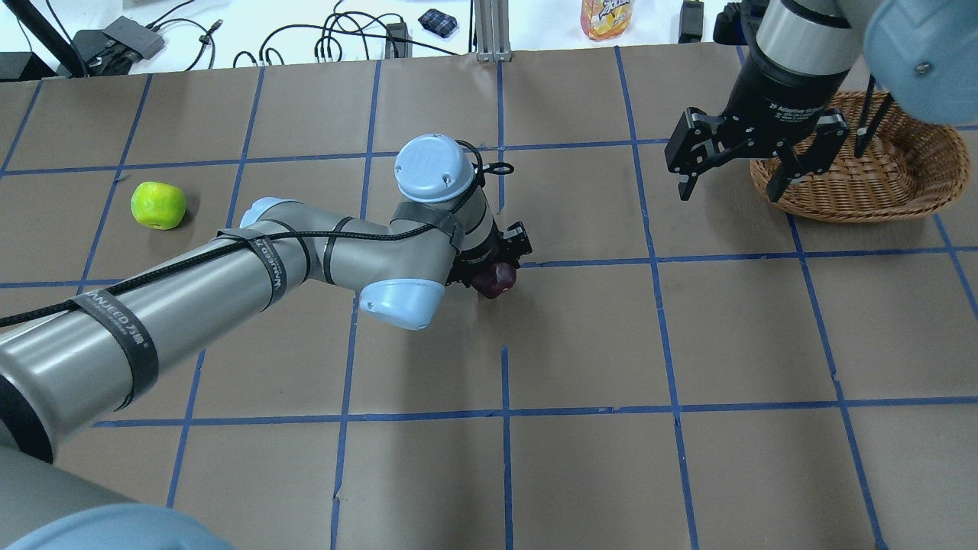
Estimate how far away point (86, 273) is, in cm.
92.7
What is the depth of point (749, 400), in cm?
77.3
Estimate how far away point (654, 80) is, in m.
1.03
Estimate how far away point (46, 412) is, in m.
0.29
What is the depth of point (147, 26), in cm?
126.7
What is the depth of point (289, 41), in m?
1.23
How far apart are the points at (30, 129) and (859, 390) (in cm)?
155.2
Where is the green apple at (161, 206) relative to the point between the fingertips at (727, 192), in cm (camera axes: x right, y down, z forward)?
-80.4, -2.8, 33.6
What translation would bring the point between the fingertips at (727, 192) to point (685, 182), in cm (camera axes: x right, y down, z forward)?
-5.1, -0.7, -2.0
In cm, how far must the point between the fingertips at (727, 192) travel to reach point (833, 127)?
11.4
